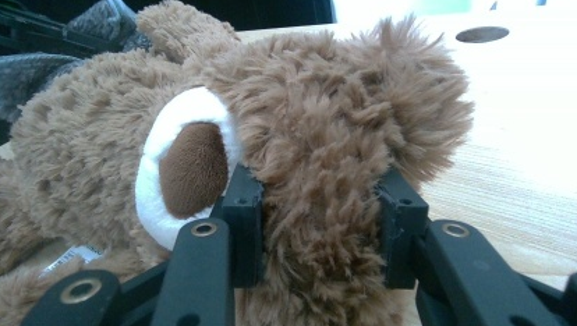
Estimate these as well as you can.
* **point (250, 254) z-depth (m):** 0.075
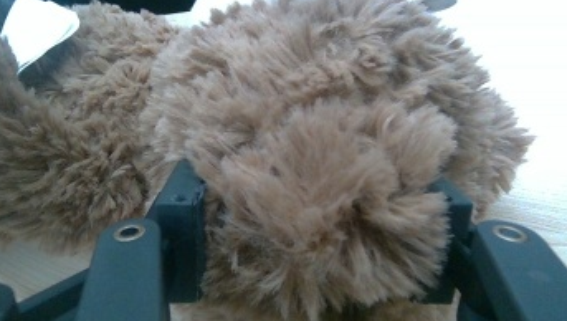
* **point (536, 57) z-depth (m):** 0.251
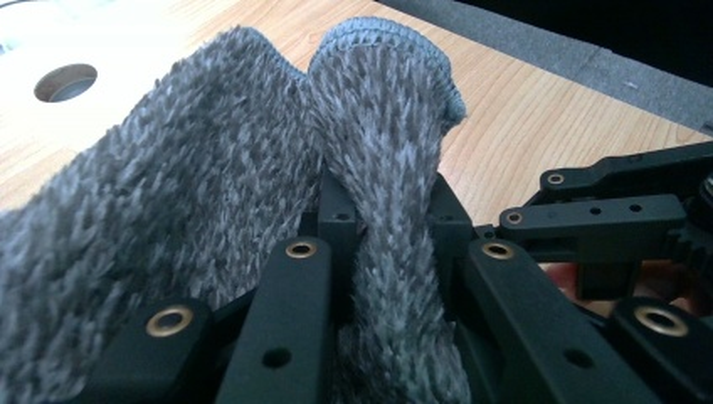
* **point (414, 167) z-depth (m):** 0.090
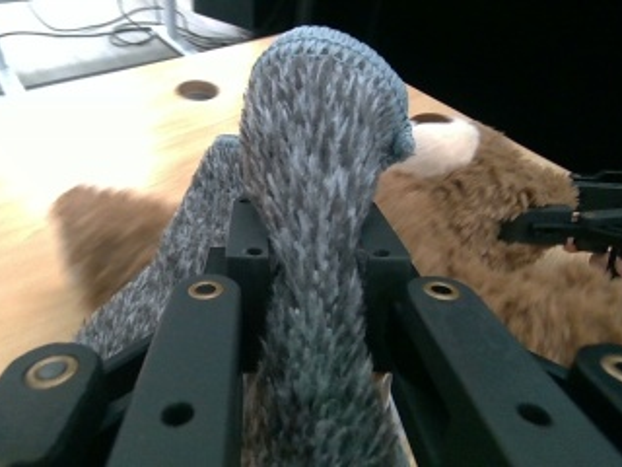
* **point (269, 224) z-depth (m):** 0.093
